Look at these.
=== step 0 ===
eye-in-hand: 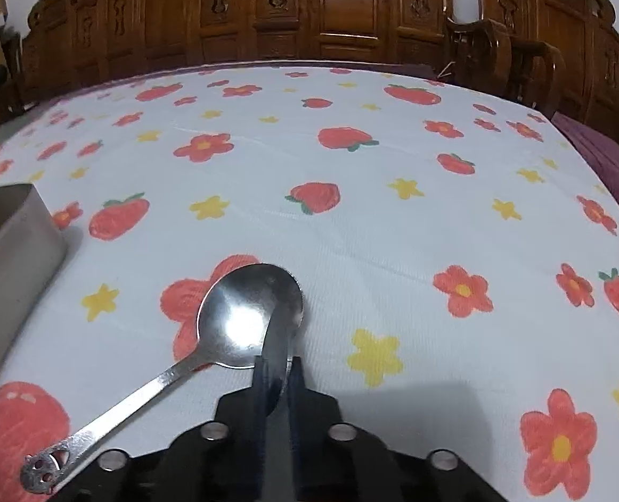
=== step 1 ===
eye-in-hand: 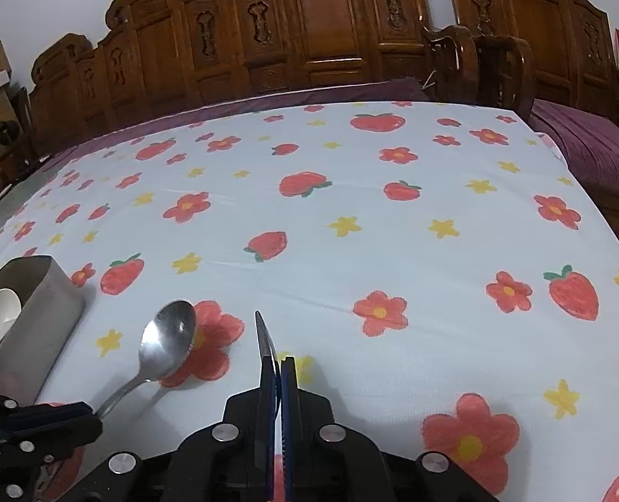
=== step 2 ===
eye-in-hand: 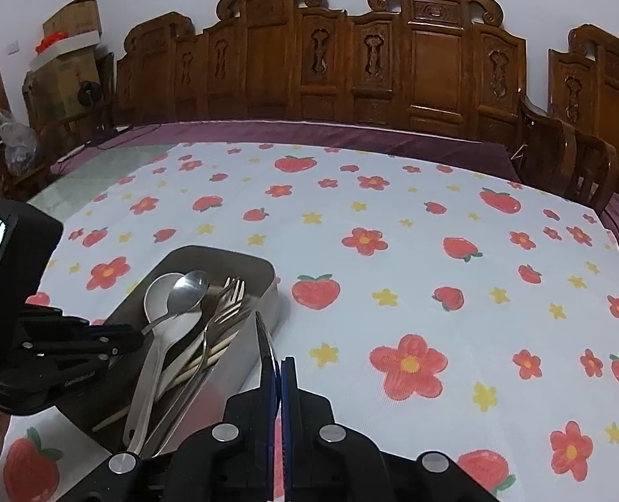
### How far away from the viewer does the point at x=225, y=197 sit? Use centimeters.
52.3 centimetres

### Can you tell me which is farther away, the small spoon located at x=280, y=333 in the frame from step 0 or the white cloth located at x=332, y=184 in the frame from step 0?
the white cloth

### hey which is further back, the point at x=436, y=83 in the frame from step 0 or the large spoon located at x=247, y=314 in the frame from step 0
the point at x=436, y=83 in the frame from step 0

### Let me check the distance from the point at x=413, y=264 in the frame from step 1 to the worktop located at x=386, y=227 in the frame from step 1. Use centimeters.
4.6 centimetres

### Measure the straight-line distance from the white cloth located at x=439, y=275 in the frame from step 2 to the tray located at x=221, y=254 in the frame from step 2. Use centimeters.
23.9 centimetres

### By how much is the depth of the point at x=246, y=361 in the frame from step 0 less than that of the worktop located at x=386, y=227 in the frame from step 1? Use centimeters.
13.4 centimetres

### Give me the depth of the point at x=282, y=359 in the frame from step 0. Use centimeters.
11.4 centimetres

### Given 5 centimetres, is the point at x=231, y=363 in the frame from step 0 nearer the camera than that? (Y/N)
N

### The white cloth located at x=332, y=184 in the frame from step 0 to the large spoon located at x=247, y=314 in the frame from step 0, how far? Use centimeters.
12.3 centimetres

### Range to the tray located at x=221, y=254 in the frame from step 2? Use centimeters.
31.5 centimetres

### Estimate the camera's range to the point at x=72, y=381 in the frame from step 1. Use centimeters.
18.6 centimetres

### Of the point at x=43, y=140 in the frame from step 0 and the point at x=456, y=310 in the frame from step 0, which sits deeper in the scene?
the point at x=43, y=140 in the frame from step 0

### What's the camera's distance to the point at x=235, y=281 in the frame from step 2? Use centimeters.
32.1 centimetres

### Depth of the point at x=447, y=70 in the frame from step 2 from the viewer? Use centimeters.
102.2 centimetres

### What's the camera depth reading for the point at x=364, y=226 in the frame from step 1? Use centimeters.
26.8 centimetres

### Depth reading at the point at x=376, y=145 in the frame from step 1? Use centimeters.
38.2 centimetres

